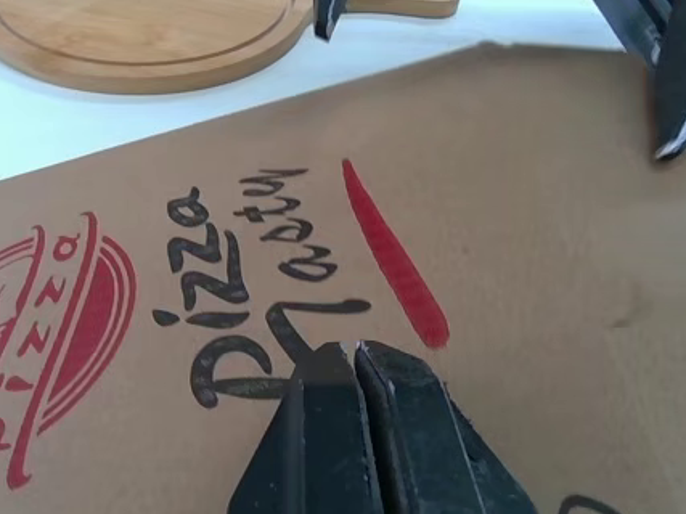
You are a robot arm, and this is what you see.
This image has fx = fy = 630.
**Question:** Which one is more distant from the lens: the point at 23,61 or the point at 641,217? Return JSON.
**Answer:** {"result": "point at 23,61"}

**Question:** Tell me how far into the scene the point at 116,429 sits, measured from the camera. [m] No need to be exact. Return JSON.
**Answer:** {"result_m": 0.12}

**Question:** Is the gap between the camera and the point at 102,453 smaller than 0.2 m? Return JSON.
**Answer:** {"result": true}

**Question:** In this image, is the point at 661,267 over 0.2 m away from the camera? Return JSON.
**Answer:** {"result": false}

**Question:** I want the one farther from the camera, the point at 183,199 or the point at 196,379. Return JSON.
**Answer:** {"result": "point at 183,199"}

